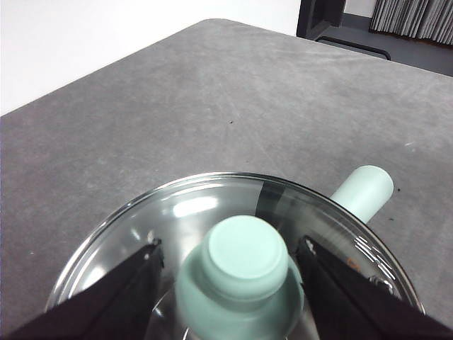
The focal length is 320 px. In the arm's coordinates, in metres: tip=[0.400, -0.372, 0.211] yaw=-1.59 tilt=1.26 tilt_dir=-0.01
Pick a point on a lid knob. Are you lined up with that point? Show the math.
Lid knob: at (241, 263)
Where the gripper would land if lowered vertically: (234, 247)
Gap right in the picture ≈ 0.002 m
Gap up in the picture ≈ -0.016 m
Picture right, in the arm's axes = (cos(yaw), sin(yaw)) = (cos(-1.59), sin(-1.59)) = (-0.019, -1.000)
Picture up, in the arm's axes = (-sin(yaw), cos(yaw)) = (1.000, -0.019)
Move = gap right × picture right + gap up × picture up = 0.002 × (-0.019, -1.000) + (-0.016) × (1.000, -0.019) = (-0.016, -0.002) m
Target = tip + move = (0.400, -0.372) + (-0.016, -0.002) = (0.384, -0.374) m
Distance to move = √((-0.016)² + (-0.002)²) = 0.016 m
Lined up (within 0.02 m)? 0.016 < 0.02, so yes
